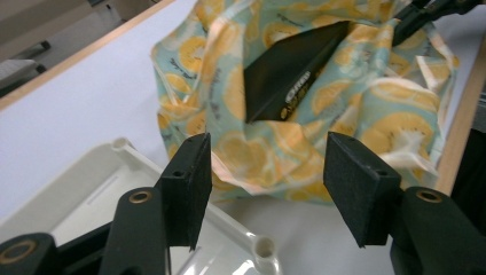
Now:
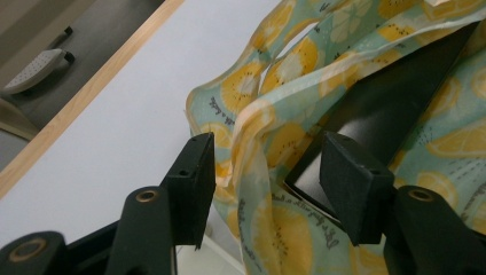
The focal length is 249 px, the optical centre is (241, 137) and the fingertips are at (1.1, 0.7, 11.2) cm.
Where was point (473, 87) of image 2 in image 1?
[333, 59]
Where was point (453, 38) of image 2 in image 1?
[332, 28]
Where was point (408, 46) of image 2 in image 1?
[304, 25]
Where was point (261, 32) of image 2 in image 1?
[202, 7]
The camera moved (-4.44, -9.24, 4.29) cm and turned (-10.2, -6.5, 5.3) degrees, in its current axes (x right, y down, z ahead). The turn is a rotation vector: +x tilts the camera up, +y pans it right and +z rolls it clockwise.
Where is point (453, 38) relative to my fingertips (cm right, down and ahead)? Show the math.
Match in image 1: (332, 28)
Lens distortion: small
Without the rotation = (332, 28) rotated by (10.2, 6.5, -5.3) degrees = (363, -49)
Disparity in x = 363 - 453 = -90 px
Pixels from centre = 363 - 241 = 122 px
Depth = (focal length * move right - pixels from centre * move ahead) / disparity = (249 * (-4.44) - 122 * 4.29) / (-90) = (-1105.56 - 523.38) / (-90) = -1628.94 / (-90) = 18.1 cm
Right of the camera = (x - centre x) * depth / focal length = (453 - 241) * 18.1 / 249 = 15.4 cm
Down from the camera = (y - centre y) * depth / focal length = (38 - 137) * 18.1 / 249 = -7.2 cm
Offset = (right, down, depth) - fingertips = (15.4, -7.2, 18.1) - (1.1, 0.7, 11.2) = (14.3, -7.9, 6.9) cm
Would the fingertips close on that exact spot? no
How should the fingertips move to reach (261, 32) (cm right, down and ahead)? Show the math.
Match in image 1: (202, 7)
Lens distortion: small
Without the rotation = (202, 7) rotated by (10.2, 6.5, -5.3) degrees = (213, -50)
Disparity in y = -50 - 32 = -82 px
Pixels from centre = -50 - 137 = -187 px
Depth = (focal length * move down - pixels from centre * move ahead) / disparity = (249 * (-9.24) - (-187) * 4.29) / (-82) = (-2300.76 - (-802.23)) / (-82) = -1498.53 / (-82) = 18.3 cm
Right of the camera = (x - centre x) * depth / focal length = (261 - 241) * 18.3 / 249 = 1.5 cm
Down from the camera = (y - centre y) * depth / focal length = (32 - 137) * 18.3 / 249 = -7.7 cm
Offset = (right, down, depth) - fingertips = (1.5, -7.7, 18.3) - (1.1, 0.7, 11.2) = (0.4, -8.4, 7.1) cm
Would the fingertips close on that exact spot? no
